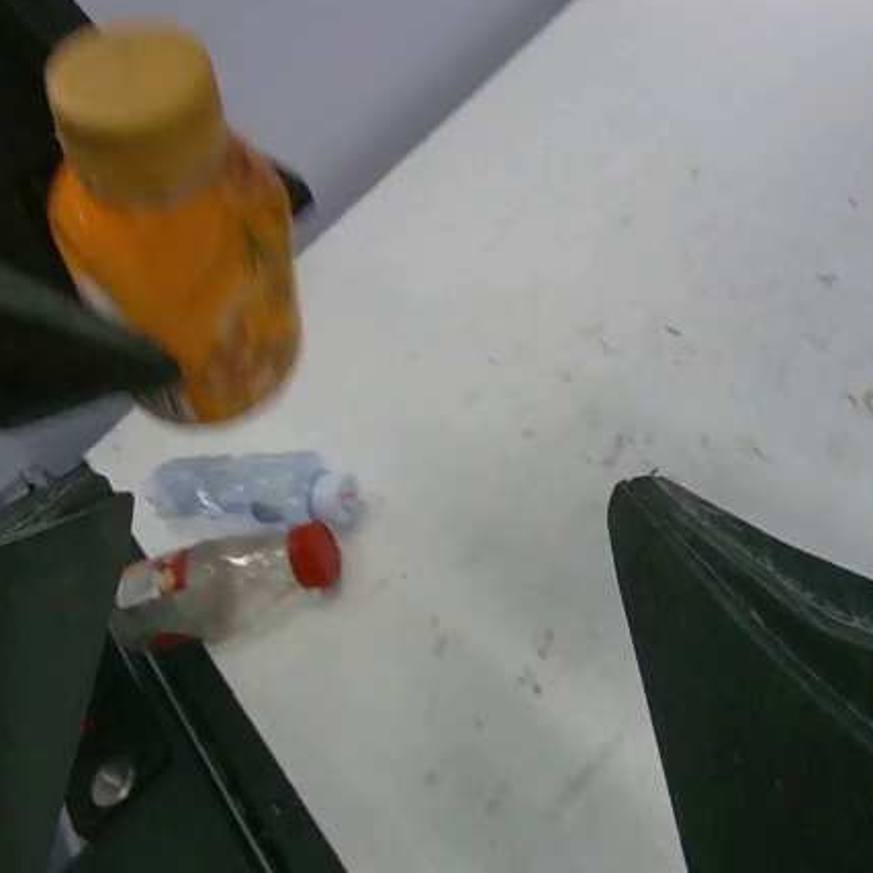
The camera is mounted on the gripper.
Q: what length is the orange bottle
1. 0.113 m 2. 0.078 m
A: 1.
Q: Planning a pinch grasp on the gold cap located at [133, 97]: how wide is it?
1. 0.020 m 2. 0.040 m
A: 2.
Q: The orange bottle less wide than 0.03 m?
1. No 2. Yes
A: 1.
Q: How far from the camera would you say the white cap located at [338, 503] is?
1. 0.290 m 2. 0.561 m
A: 2.
